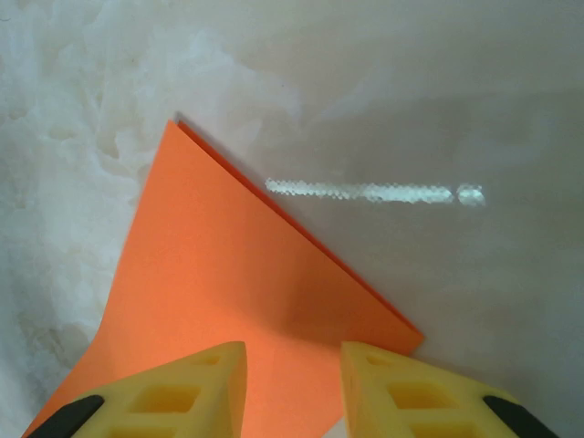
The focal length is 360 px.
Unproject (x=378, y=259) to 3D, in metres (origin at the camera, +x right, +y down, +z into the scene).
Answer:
(0.021, 0.009, 0.087)

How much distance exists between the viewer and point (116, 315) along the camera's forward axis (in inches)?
5.85

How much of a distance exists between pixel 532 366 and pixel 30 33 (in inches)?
8.16

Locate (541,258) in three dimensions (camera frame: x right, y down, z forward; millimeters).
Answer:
(49, 7, 70)

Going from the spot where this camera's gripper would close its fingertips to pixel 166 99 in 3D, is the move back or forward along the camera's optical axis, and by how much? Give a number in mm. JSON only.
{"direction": "forward", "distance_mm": 21}

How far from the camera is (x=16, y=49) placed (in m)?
0.157

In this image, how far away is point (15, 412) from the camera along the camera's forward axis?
0.755 feet

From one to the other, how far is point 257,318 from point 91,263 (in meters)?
0.090

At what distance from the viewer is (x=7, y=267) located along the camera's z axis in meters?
0.201

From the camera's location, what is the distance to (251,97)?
0.321 feet

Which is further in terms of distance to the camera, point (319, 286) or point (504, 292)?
point (319, 286)

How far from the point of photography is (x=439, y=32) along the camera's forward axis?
0.072 m

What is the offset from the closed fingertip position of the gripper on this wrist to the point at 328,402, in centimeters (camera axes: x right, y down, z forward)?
(1.0, 1.5, 0.6)

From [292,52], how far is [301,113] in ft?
0.050

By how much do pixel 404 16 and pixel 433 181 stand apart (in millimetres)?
35

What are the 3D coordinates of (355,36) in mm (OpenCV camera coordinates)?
(14, -42, 81)

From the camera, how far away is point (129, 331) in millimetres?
144

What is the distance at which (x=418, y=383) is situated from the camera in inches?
2.75

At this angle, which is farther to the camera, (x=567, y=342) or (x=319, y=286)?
(x=319, y=286)

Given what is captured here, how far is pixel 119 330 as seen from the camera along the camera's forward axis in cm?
14.8

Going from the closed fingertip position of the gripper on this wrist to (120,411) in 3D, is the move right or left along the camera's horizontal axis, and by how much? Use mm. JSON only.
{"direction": "left", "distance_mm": 30}

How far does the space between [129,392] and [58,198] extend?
0.127 metres

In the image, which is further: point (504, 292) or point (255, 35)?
point (255, 35)

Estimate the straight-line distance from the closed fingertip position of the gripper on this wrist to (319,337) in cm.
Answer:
0.9
